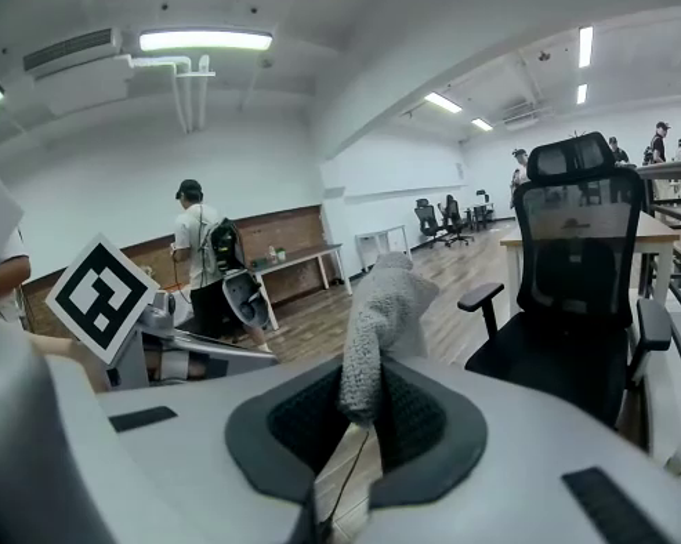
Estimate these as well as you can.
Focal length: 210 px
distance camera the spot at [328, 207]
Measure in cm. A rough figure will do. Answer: 334 cm
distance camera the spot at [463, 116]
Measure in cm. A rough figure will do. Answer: 384 cm
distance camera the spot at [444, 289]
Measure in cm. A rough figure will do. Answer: 230 cm
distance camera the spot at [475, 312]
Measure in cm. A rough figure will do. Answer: 161 cm
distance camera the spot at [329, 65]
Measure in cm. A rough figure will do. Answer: 213 cm
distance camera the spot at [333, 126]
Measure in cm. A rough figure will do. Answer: 257 cm
